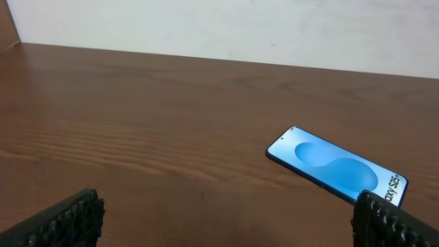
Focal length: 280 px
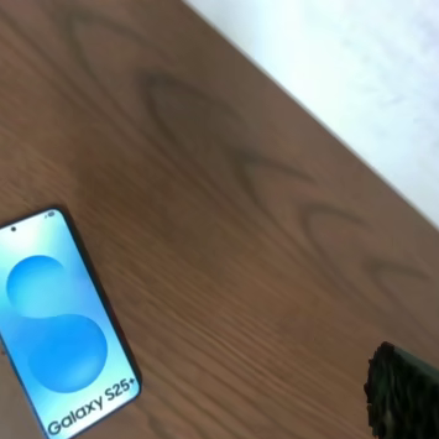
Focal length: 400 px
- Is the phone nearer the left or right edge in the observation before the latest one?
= right
